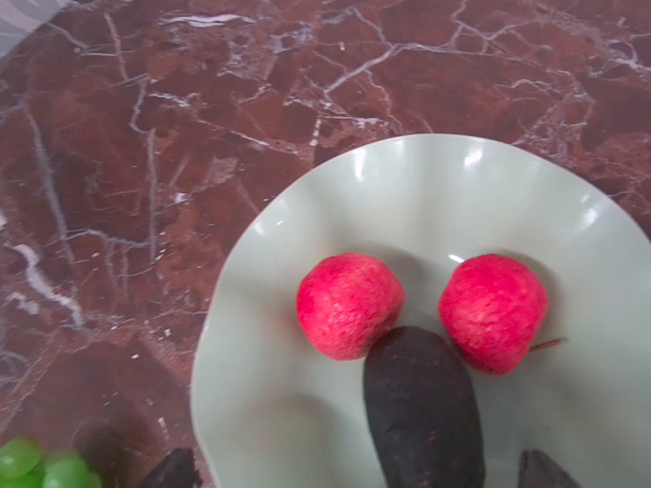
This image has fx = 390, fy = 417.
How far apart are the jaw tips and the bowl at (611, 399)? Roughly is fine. about 15 cm
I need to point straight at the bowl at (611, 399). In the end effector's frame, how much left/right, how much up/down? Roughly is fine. 12 cm right and 5 cm down
